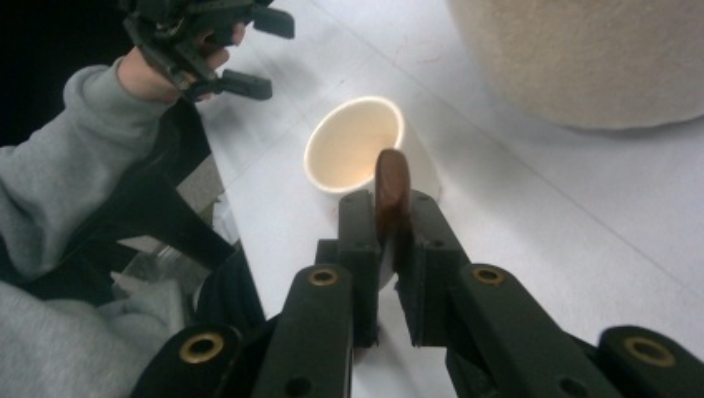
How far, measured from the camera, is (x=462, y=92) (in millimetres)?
263

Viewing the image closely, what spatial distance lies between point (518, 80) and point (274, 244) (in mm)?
208

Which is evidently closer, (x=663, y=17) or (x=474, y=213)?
(x=663, y=17)

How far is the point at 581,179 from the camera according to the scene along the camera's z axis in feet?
0.639

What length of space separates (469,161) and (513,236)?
5.9cm

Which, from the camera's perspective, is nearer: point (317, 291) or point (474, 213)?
point (317, 291)

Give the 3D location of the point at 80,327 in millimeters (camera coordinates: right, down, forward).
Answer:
(-250, 120, 331)

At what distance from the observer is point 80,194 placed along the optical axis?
0.413 metres

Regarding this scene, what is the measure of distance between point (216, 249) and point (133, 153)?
0.222 metres

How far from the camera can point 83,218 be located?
43.0 centimetres

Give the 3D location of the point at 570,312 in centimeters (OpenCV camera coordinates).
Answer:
(10.5, 5.5, 17.1)

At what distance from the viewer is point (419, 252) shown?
0.079 metres

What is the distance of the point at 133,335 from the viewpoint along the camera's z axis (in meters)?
0.379

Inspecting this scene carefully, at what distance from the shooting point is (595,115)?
6.81 inches

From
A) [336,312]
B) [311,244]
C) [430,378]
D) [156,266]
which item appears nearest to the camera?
[336,312]

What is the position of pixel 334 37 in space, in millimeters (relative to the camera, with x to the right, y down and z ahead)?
(-18, -171, 382)

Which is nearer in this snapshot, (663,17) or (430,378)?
(663,17)

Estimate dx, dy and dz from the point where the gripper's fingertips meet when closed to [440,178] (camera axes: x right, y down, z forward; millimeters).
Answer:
(51, -20, 128)

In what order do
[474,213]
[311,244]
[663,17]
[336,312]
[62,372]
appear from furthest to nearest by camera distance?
[62,372] → [311,244] → [474,213] → [663,17] → [336,312]

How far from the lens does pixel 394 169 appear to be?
0.298ft

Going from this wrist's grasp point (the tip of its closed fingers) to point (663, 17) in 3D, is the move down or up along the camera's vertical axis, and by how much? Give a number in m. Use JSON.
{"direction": "up", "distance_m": 0.067}

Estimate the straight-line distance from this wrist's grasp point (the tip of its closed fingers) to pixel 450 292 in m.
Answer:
0.041

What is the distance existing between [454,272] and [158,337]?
1.335 ft

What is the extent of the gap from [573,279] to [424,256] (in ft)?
0.458

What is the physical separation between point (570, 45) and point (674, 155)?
0.302 feet

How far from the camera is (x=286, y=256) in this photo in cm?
28.0

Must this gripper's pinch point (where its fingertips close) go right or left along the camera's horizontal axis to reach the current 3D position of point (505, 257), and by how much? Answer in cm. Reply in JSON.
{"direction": "right", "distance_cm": 7.6}
